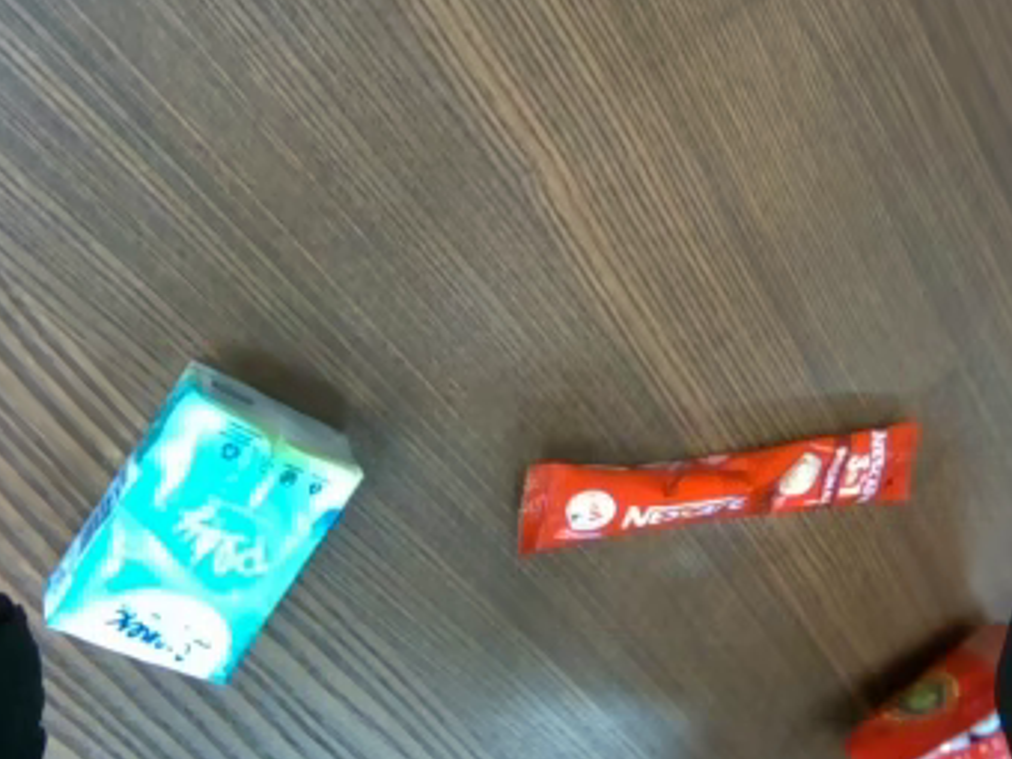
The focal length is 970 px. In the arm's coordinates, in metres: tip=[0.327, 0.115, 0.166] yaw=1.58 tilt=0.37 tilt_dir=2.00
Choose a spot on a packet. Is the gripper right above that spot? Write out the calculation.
Packet: at (587, 501)
Spot straight below the gripper: (289, 238)
Offset right in the image: about 0.083 m
Offset up in the image: about -0.086 m
Image right, in the arm's axes = (cos(yaw), sin(yaw)) = (cos(1.58), sin(1.58)) = (-0.009, 1.000)
Image up, in the arm's axes = (-sin(yaw), cos(yaw)) = (-1.000, -0.009)
Move = offset right * image right + offset up * image up = 0.083 * (-0.009, 1.000) + (-0.086) * (-1.000, -0.009) = (0.085, 0.084) m
Target = tip + move = (0.327, 0.115) + (0.085, 0.084) = (0.412, 0.199) m
Length of the move = sqrt(0.085^2 + 0.084^2) = 0.120 m
Lined up (within 0.02 m)? 0.120 >= 0.02, so no
